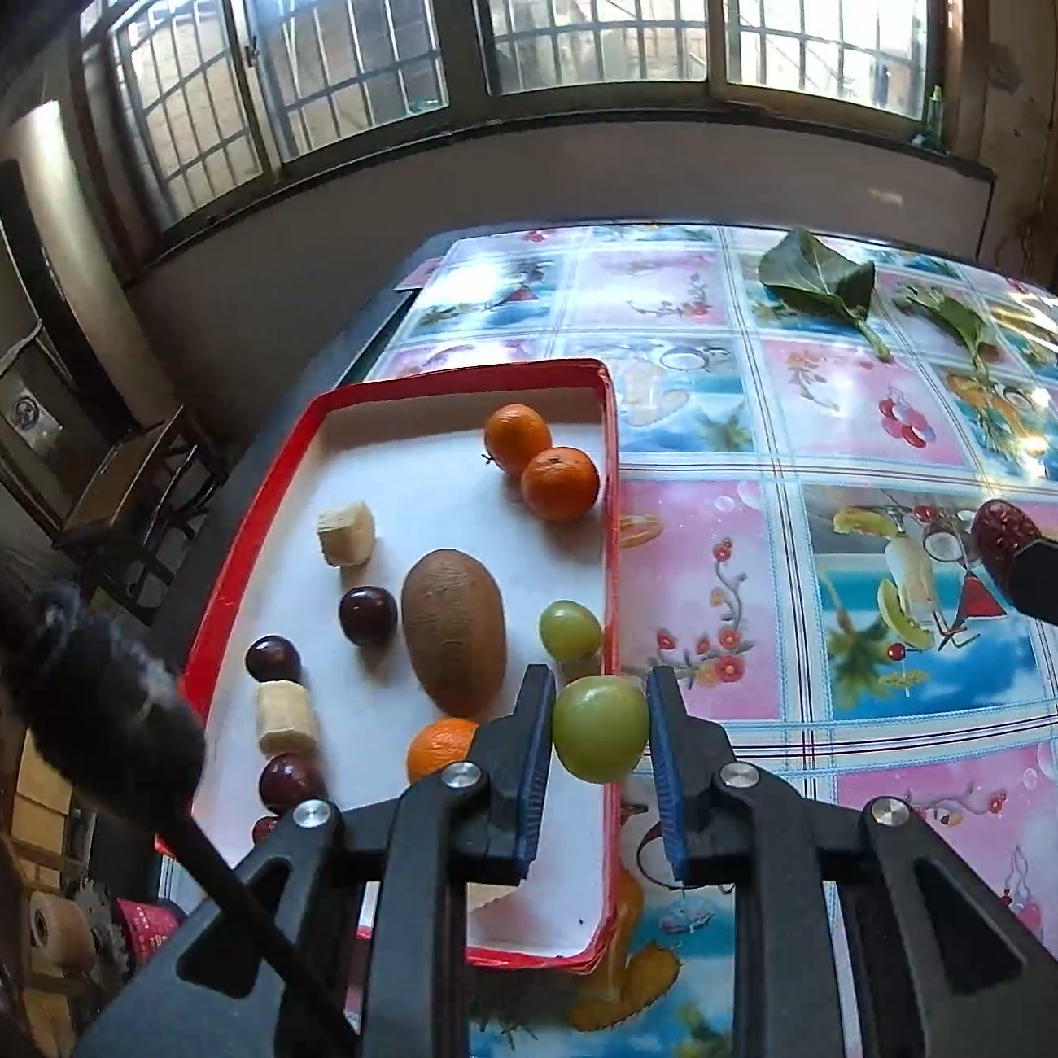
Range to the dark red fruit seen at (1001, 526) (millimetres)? 104 millimetres
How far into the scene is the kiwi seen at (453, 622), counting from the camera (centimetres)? 16.5 centimetres
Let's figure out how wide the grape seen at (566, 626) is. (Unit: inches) 0.9 inches
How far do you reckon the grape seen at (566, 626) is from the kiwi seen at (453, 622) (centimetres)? 4.2 centimetres
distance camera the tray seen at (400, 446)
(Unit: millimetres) 282 millimetres
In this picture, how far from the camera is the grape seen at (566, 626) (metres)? 0.184 metres
